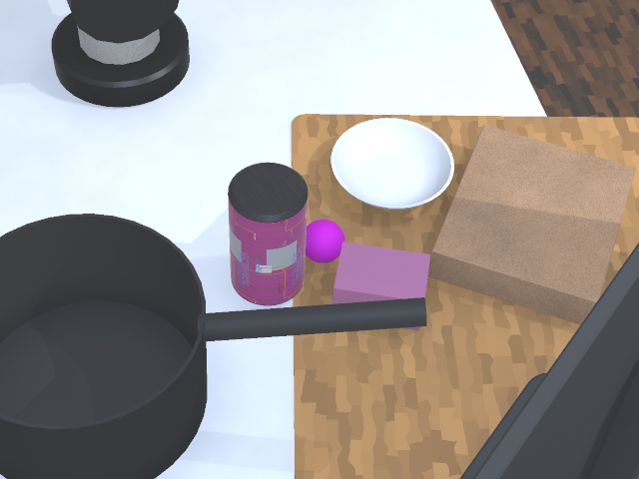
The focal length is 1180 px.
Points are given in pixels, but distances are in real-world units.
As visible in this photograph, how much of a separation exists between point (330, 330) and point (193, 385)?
115 millimetres

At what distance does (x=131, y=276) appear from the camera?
1.007 metres

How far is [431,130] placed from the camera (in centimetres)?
119.1

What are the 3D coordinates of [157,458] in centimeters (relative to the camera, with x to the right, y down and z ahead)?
(-12.6, 17.0, 91.6)

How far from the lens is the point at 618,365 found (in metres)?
0.615

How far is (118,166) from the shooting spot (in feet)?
3.764

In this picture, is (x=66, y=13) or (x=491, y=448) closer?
(x=491, y=448)

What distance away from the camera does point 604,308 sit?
1.581ft

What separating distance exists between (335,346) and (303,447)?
10.3cm

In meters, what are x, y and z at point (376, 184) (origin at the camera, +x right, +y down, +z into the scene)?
(0.055, -0.053, 1.136)

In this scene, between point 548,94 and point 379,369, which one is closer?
point 379,369

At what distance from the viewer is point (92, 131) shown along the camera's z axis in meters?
1.176

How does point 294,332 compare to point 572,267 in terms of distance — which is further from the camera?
point 572,267

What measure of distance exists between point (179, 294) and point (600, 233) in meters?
0.382

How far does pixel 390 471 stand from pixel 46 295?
33.0 cm

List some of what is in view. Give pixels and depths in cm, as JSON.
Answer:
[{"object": "ball", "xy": [323, 240], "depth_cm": 104.8}, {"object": "bowl", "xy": [392, 163], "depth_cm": 115.5}]

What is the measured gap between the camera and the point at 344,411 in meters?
0.979

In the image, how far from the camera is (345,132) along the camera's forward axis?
45.24 inches
